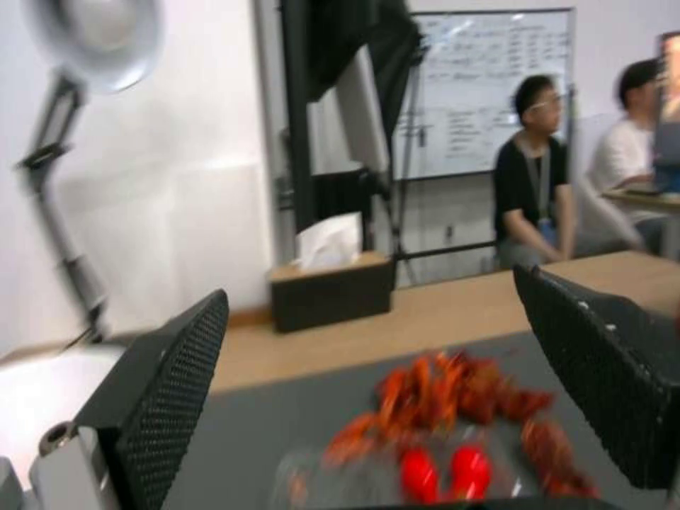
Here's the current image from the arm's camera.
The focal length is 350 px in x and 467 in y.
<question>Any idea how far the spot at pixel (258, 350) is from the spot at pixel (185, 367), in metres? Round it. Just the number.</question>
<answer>0.50</answer>
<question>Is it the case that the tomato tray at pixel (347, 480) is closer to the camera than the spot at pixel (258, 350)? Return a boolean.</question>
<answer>True</answer>
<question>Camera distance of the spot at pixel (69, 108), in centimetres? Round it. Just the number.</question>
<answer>47</answer>
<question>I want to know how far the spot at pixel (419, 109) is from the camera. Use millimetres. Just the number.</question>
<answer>2494</answer>
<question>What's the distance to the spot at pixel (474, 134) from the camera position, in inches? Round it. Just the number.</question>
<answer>102</answer>
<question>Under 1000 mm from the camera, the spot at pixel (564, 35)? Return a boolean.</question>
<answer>False</answer>
